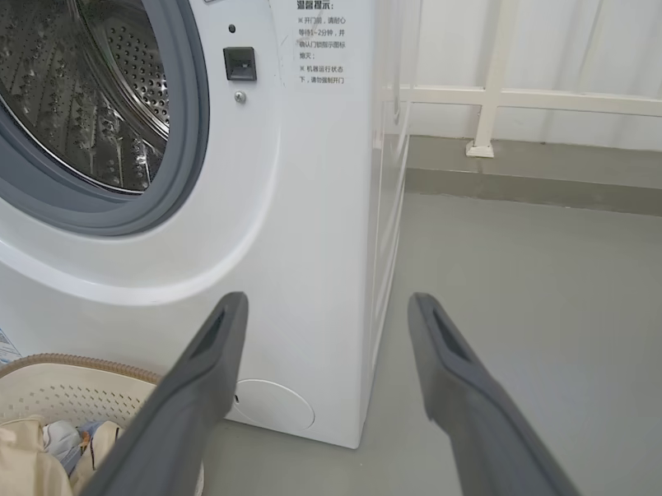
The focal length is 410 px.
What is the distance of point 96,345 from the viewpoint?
481 mm

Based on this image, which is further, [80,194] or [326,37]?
[80,194]

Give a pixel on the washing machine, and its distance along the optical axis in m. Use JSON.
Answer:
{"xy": [298, 191], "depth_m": 0.288}

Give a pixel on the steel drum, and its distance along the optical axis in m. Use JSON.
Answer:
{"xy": [67, 83], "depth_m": 0.545}

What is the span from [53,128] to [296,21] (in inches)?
17.91

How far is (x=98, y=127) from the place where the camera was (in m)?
0.56

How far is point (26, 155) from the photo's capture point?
1.385 ft

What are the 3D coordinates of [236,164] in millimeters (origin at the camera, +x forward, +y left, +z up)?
(308, 72, 63)

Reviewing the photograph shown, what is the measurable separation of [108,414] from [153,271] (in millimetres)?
215

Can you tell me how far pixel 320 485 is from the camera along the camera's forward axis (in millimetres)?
467

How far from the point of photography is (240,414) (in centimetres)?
48.9

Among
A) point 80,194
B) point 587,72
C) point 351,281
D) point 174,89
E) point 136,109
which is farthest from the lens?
point 587,72

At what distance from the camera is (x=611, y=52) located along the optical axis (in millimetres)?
902

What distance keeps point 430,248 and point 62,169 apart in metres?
0.66

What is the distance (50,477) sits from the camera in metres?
0.39

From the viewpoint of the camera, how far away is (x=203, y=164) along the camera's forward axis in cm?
31.9

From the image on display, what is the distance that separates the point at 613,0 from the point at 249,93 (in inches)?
37.80

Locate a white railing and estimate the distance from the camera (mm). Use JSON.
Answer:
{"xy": [611, 99], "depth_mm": 916}

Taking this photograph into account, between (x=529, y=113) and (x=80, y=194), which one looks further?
(x=529, y=113)

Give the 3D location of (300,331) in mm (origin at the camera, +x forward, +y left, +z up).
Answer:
(374, 29, -76)
